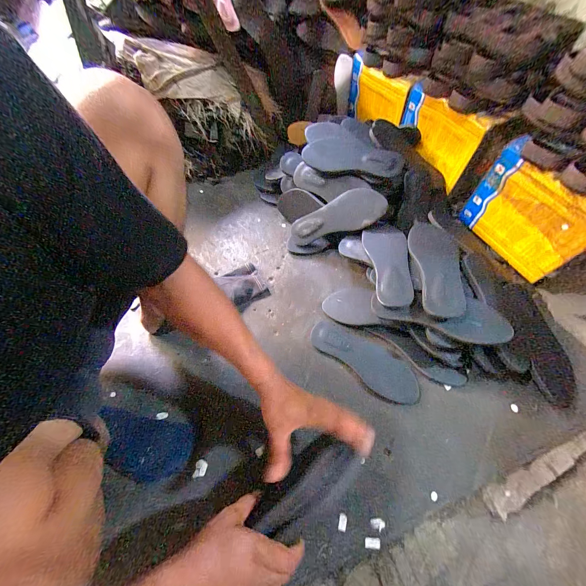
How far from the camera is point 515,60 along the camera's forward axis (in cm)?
55.0

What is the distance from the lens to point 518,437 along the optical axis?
464mm

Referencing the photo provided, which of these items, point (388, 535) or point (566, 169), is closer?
point (388, 535)

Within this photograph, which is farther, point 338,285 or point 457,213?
point 457,213

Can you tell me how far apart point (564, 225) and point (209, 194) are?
916 mm

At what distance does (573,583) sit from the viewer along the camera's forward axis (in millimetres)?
376

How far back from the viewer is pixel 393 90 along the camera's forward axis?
2.343 feet

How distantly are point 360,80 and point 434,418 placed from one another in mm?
972

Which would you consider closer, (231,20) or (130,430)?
(130,430)

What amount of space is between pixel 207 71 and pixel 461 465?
3.758ft

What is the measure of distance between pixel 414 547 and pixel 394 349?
12.58 inches

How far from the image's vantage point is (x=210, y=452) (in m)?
0.475

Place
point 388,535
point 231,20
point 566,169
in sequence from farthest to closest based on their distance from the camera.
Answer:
point 231,20 → point 566,169 → point 388,535

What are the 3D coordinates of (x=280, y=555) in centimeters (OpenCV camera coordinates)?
(-1.5, 31.7, 29.8)

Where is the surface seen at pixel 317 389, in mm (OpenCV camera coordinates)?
(51, 204, 522)

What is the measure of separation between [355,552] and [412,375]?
0.311 meters

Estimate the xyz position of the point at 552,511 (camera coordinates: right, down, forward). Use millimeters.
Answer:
(440, 370, 418)

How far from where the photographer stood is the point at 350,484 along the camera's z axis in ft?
1.436

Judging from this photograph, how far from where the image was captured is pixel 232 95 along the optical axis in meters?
0.756

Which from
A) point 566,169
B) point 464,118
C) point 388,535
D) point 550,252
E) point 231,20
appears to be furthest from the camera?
point 231,20

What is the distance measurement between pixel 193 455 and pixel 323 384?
0.930ft

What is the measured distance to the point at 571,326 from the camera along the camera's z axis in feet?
1.839

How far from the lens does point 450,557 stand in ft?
1.299
